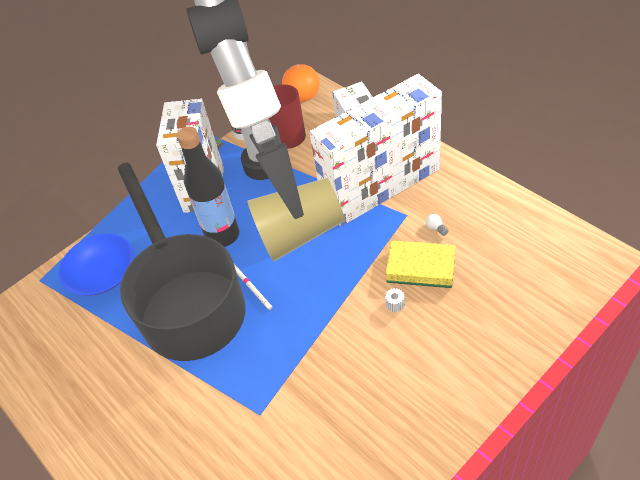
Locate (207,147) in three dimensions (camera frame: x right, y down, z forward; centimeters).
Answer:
(-18.9, -15.6, 116.6)

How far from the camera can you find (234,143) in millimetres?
1326

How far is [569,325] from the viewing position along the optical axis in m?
1.001

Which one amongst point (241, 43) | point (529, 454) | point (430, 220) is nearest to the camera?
point (241, 43)

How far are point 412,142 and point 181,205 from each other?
0.413m

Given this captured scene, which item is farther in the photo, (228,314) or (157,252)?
(157,252)

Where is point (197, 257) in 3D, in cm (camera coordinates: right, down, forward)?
(-19.5, 2.8, 110.4)

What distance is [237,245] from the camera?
1.164 metres

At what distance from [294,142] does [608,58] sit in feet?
5.404

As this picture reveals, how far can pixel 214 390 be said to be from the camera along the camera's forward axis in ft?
3.283

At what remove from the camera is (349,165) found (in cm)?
107.3

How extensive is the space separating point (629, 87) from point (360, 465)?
6.340ft

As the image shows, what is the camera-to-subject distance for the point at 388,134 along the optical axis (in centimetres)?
107.9

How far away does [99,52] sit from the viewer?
9.307 ft

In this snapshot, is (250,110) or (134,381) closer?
(250,110)

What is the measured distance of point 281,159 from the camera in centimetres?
83.7

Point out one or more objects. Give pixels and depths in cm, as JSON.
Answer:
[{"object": "bowl", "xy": [95, 264], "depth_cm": 116.8}, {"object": "sponge", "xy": [420, 264], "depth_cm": 106.6}]

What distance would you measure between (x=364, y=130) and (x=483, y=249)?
0.270m
